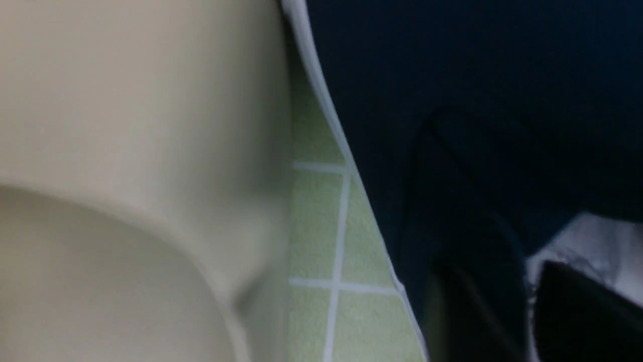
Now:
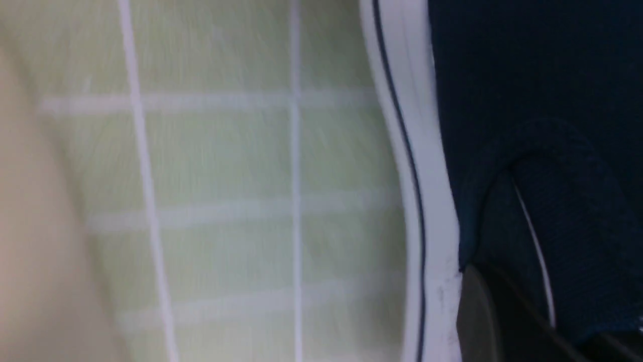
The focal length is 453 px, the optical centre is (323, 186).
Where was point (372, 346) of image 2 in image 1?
out of view
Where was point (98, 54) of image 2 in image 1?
out of view
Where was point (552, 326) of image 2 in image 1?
on the gripper
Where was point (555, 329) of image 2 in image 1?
on the gripper
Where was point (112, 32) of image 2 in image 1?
out of view
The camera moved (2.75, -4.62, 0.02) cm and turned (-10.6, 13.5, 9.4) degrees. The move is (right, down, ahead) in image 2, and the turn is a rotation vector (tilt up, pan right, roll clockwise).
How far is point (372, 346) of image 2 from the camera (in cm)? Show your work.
Match in image 1: out of view, so can't triangulate
Estimated depth ≈ 19.0 cm
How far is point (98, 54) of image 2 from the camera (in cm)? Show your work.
Match in image 1: out of view, so can't triangulate
Estimated depth ≈ 12.7 cm
